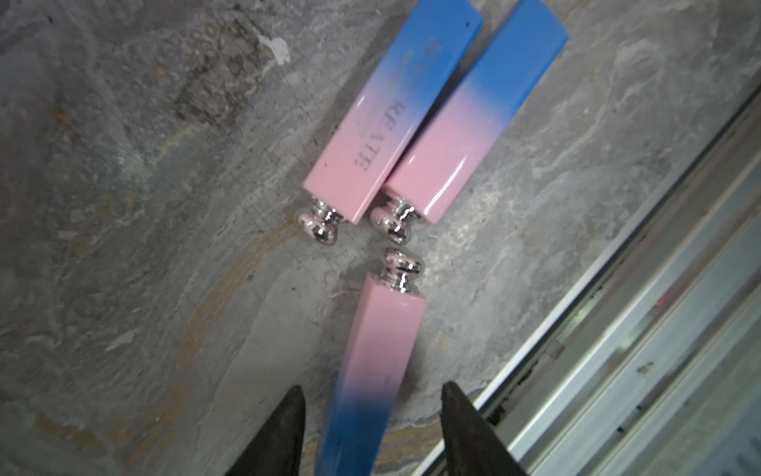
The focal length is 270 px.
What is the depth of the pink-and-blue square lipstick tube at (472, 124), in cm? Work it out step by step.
True span ~ 1.9 cm
Opposite edges: (444, 104), (495, 141)
Apparent span = sqrt((495 - 444)**2 + (141 - 104)**2) = 63 px
Depth = focal length * true span / apparent span = 270 * 1.9 / 63 = 8.1 cm
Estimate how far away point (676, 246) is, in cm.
11.8
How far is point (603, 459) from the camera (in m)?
0.126
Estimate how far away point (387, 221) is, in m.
0.084
